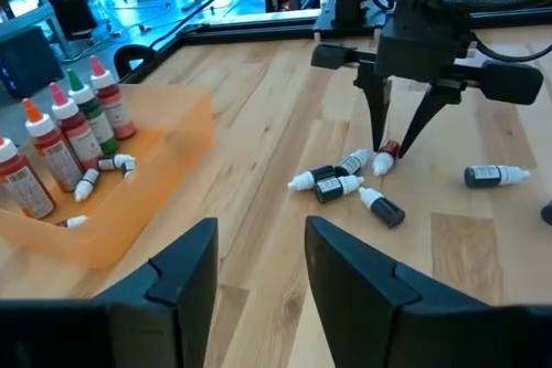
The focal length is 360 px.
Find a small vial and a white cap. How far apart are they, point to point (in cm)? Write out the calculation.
Small vial: pixel (386, 211), depth: about 31.0 cm
White cap: pixel (1, 153), depth: about 36.2 cm
Offset in the image plane: about 37.4 cm
Depth offset = 36.2 - 31.0 = 5.2 cm
Distance = sqrt(offset in the image plane^2 + depth offset^2) = sqrt(37.4^2 + 5.2^2) = 37.8 cm
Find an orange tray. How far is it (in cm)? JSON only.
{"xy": [170, 108], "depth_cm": 49.4}
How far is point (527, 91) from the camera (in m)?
0.276
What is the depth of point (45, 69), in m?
3.167
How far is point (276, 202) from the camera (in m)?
0.362
